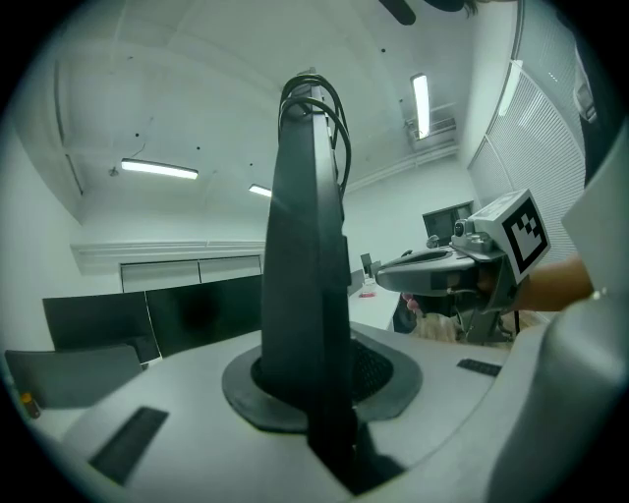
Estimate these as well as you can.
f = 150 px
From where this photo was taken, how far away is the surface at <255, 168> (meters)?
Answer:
2.787 m
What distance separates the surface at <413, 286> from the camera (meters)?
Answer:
0.129 m
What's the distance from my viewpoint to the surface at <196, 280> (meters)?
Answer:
2.798 m
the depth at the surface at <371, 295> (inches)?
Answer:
60.0 in
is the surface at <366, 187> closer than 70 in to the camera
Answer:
No
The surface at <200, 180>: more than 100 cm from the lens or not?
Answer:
Yes
